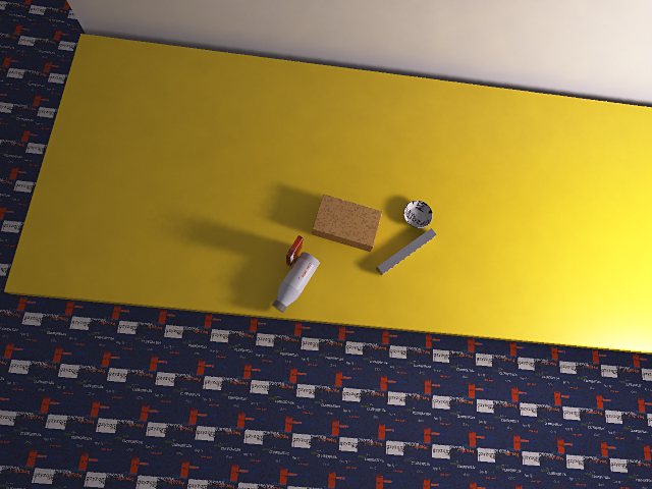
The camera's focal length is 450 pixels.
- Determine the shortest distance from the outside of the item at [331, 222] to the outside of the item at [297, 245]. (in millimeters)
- 39 mm
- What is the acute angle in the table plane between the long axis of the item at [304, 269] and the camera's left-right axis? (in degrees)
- 59 degrees
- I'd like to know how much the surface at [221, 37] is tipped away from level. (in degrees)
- 90 degrees
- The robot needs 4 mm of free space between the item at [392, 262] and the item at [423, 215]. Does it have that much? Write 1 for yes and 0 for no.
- 1
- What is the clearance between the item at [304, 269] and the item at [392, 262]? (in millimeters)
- 127 mm
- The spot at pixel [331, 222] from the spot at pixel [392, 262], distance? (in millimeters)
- 161 mm
